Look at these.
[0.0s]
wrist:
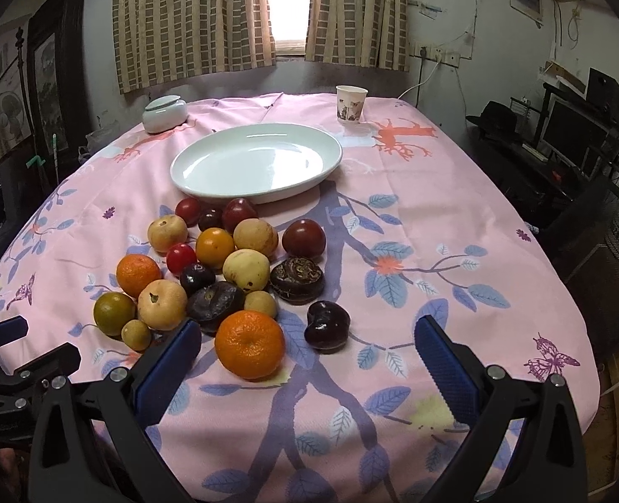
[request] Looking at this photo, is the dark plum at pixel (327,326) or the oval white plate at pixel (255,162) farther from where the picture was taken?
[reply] Of the dark plum at pixel (327,326) and the oval white plate at pixel (255,162), the one with the larger depth is the oval white plate.
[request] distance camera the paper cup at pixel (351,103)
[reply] In this image, the depth of the paper cup at pixel (351,103) is roughly 19.4 inches.
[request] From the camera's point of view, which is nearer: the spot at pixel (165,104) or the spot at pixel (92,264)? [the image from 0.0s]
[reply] Measured from the camera, the closer of the spot at pixel (165,104) and the spot at pixel (92,264) is the spot at pixel (92,264).
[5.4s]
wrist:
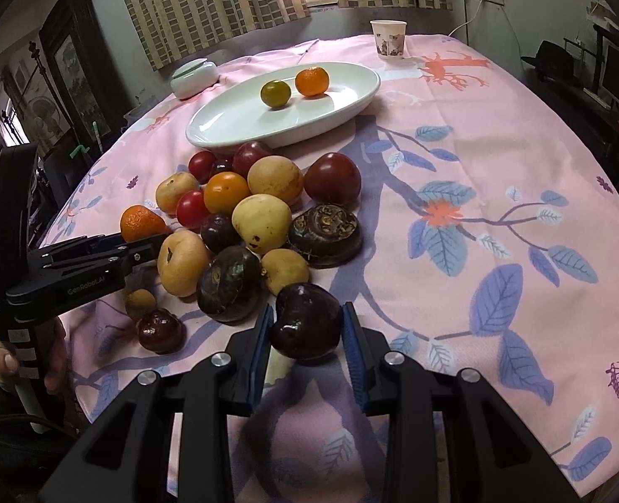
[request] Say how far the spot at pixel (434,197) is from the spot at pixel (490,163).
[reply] The vector from the spot at pixel (434,197) to the spot at pixel (490,163) has a length of 2.9 inches.
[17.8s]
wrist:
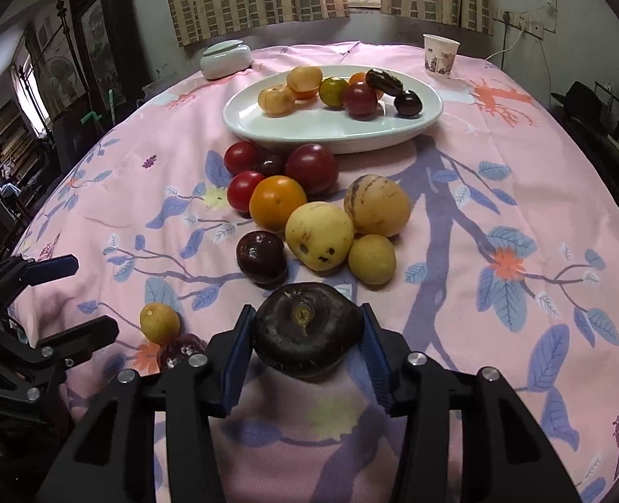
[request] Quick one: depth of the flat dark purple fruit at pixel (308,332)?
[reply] Looking through the camera, the flat dark purple fruit at pixel (308,332) is about 4.0 inches away.
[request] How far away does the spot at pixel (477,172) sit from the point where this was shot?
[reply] Measured from the camera, the spot at pixel (477,172) is 7.3 inches away.
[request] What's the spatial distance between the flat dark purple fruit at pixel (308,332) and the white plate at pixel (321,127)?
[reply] The 3D distance between the flat dark purple fruit at pixel (308,332) and the white plate at pixel (321,127) comes to 8.7 inches.
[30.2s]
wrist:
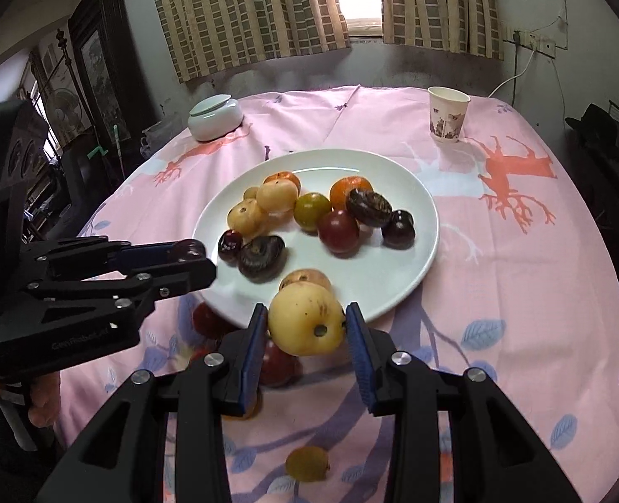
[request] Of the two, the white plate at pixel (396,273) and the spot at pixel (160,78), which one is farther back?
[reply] Out of the white plate at pixel (396,273) and the spot at pixel (160,78), the one further from the camera is the spot at pixel (160,78).
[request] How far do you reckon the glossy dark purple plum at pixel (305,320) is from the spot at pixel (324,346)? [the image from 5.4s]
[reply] The distance of the glossy dark purple plum at pixel (305,320) from the spot at pixel (324,346) is about 0.6 inches.
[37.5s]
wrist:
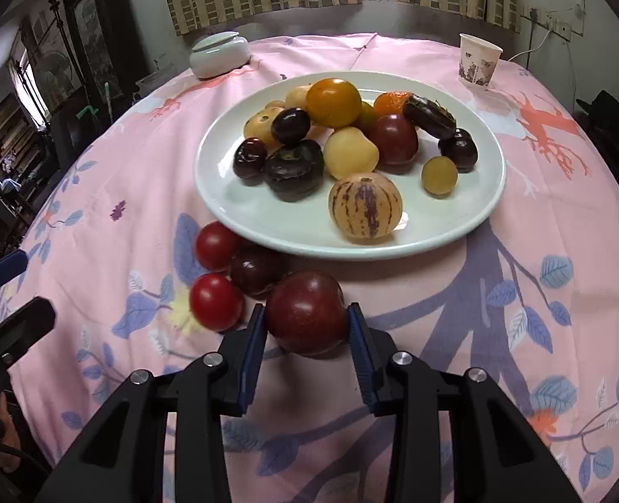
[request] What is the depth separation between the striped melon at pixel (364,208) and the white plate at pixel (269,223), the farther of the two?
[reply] The depth of the white plate at pixel (269,223) exceeds that of the striped melon at pixel (364,208) by 1.7 inches.
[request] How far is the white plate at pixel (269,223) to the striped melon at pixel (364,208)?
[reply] Going straight from the white plate at pixel (269,223) to the striped melon at pixel (364,208) covers 2.7 inches.
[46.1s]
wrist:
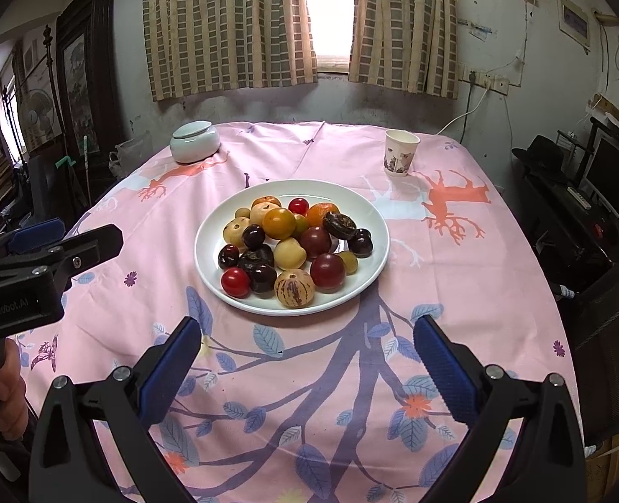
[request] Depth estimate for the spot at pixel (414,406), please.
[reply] Along the camera's viewing axis, the spot at pixel (414,406) is 7.5 inches out.
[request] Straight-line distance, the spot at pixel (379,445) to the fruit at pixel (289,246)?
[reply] The actual distance between the spot at pixel (379,445) and the fruit at pixel (289,246) is close to 9.1 inches.
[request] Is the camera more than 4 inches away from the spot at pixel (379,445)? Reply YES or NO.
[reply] YES
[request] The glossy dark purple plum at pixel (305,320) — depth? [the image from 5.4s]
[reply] The glossy dark purple plum at pixel (305,320) sits 4.1 inches from the camera.
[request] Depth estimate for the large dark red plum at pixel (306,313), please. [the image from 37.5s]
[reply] The image puts the large dark red plum at pixel (306,313) at a depth of 4.2 inches.
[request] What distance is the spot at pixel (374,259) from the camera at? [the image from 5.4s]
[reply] The spot at pixel (374,259) sits 5.9 inches from the camera.
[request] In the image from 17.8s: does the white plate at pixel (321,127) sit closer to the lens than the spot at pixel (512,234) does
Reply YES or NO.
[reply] NO
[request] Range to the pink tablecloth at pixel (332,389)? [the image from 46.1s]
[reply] From the look of it, the pink tablecloth at pixel (332,389) is 8.5 inches from the camera.
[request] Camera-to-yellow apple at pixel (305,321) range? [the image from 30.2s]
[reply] The depth of the yellow apple at pixel (305,321) is 4.2 inches.
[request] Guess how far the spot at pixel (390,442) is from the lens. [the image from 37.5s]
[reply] From where the picture was taken, the spot at pixel (390,442) is about 3.8 inches away.
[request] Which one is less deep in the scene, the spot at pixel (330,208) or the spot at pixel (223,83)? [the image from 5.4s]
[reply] Between the spot at pixel (330,208) and the spot at pixel (223,83), the one that comes first in depth is the spot at pixel (330,208).
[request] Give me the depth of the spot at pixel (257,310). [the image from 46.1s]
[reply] Seen from the camera, the spot at pixel (257,310) lies at a depth of 9.6 inches.
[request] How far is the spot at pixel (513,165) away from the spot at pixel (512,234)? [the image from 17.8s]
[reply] The estimated distance from the spot at pixel (512,234) to the spot at pixel (513,165) is 4.0 inches.
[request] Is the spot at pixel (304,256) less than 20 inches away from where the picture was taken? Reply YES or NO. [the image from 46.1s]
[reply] YES
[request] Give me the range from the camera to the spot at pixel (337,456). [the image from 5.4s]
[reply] Measured from the camera, the spot at pixel (337,456) is 3.0 inches away.
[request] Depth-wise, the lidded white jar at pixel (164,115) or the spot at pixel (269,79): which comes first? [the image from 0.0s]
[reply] Weighing the lidded white jar at pixel (164,115) against the spot at pixel (269,79) for camera distance, the nearer is the lidded white jar at pixel (164,115).
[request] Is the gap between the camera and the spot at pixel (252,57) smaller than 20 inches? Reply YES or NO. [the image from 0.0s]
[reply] NO
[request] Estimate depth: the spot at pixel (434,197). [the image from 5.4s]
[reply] Measured from the camera, the spot at pixel (434,197) is 6.4 inches away.
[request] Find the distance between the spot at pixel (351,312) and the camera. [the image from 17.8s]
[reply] The distance from the camera to the spot at pixel (351,312) is 4.2 inches.
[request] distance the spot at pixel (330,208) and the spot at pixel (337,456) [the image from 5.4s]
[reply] Measured point to point, the spot at pixel (330,208) and the spot at pixel (337,456) are 5.2 inches apart.
